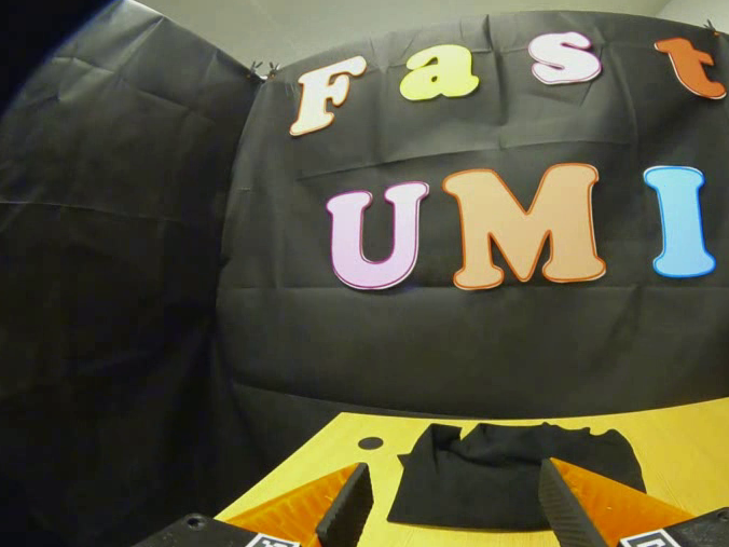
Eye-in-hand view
Q: From point 186,217, how far is point 465,347? Report lengths in millimetres. Roughly is fine. Spell it out.
A: Nine hundred millimetres
Q: Tell me how far it is between point 681,475 and point 520,478. Report lengths in millimetres. Roughly is fine. Spell it out.
A: Two hundred fifty-seven millimetres
Q: Report the depth value at point 671,108. Report lengths in millimetres. Roughly is fine. Spell it out.
A: Four hundred forty-seven millimetres
Q: How far would I have to move to get from point 671,108 to point 266,324 in a straight line? Report lengths in millimetres. Roughly is fine. Spell it out.
A: One thousand two hundred twenty-eight millimetres
Q: Find the distance between point 674,339 and the camera. Report lengths in millimetres. Roughly is fine. Spell it out.
A: Four hundred eighty-eight millimetres
